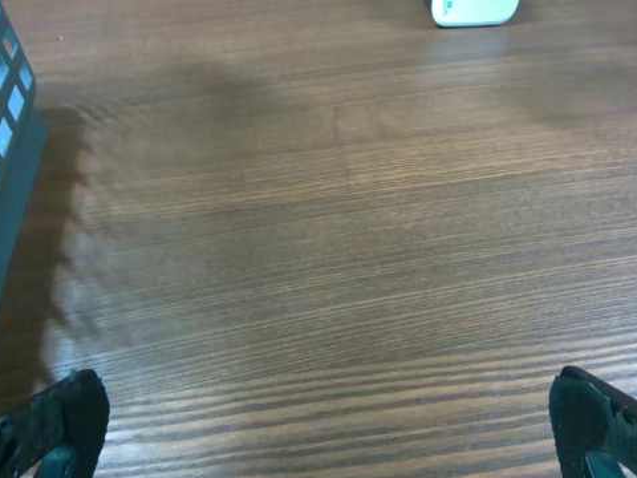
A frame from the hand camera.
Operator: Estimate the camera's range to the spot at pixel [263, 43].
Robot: Roughly 43.0 cm
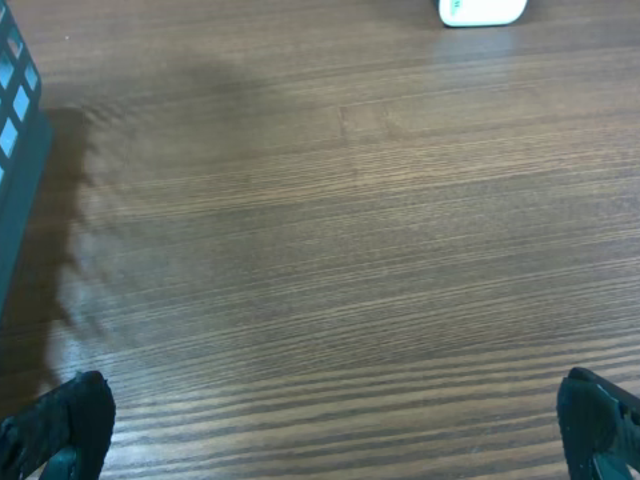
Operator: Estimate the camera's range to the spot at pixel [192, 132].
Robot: Roughly 34.6 cm
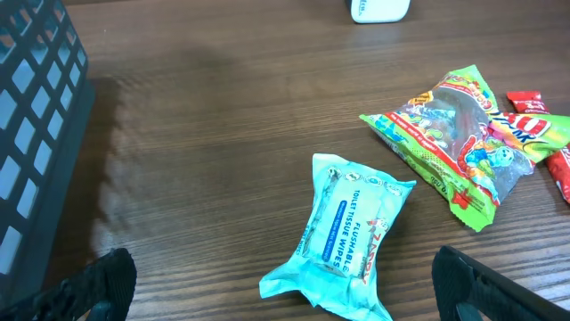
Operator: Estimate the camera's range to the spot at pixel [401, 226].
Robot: Roughly 23.2 cm
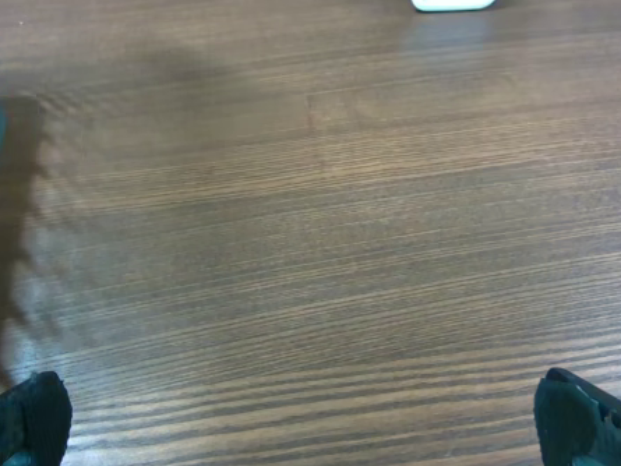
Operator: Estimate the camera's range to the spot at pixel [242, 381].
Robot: Roughly 21.6 cm
